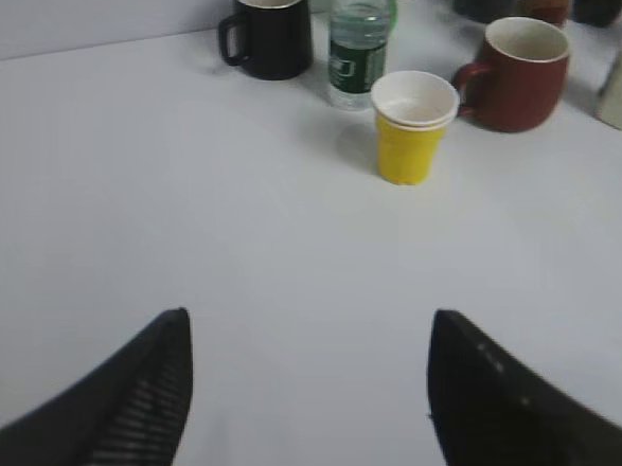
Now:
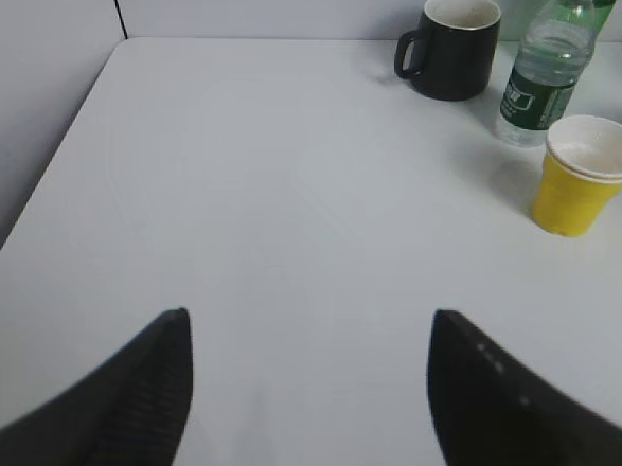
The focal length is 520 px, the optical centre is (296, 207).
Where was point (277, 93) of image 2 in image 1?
[105, 105]
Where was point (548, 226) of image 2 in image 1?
[395, 179]
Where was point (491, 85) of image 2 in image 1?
[316, 58]
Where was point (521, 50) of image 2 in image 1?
[332, 20]
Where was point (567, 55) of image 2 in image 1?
[372, 18]
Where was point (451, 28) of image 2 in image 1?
[265, 8]
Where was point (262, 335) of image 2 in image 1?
hidden
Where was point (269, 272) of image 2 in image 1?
[140, 295]
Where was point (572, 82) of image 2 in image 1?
[383, 42]
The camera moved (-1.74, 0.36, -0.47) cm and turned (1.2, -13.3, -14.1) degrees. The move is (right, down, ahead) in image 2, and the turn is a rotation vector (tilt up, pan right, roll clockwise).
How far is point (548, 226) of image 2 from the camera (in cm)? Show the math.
Match in image 1: (395, 179)
Lens distortion: small
With the camera's turn undone = (395, 179) rotated by (-1.2, 13.3, 14.1) degrees = (530, 231)
Disparity in x = 530 - 548 = -18 px
Pixels from centre = 530 - 296 = 234 px
Depth = (focal length * move right - pixels from centre * move ahead) / disparity = (520 * (-1.74) - 234 * (-0.47)) / (-18) = (-904.8 - (-109.98)) / (-18) = -794.82 / (-18) = 44.2 cm
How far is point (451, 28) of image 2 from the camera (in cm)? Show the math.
Match in image 1: (265, 8)
Lens distortion: small
With the camera's turn undone = (265, 8) rotated by (-1.2, 13.3, 14.1) degrees = (435, 29)
Disparity in x = 435 - 451 = -16 px
Pixels from centre = 435 - 296 = 139 px
Depth = (focal length * move right - pixels from centre * move ahead) / disparity = (520 * (-1.74) - 139 * (-0.47)) / (-16) = (-904.8 - (-65.33)) / (-16) = -839.47 / (-16) = 52.5 cm
